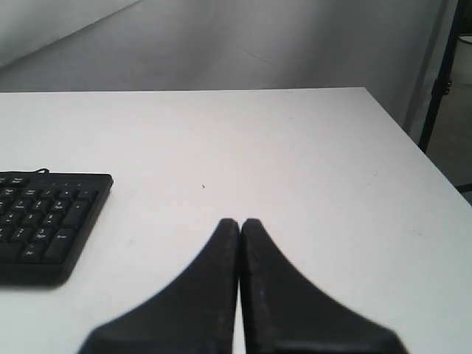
lateral correction for the keyboard located at column 49, row 210 (centimeters) = 18.1 left
gripper advance to level with the keyboard located at column 49, row 210 (centimeters) = 22.1
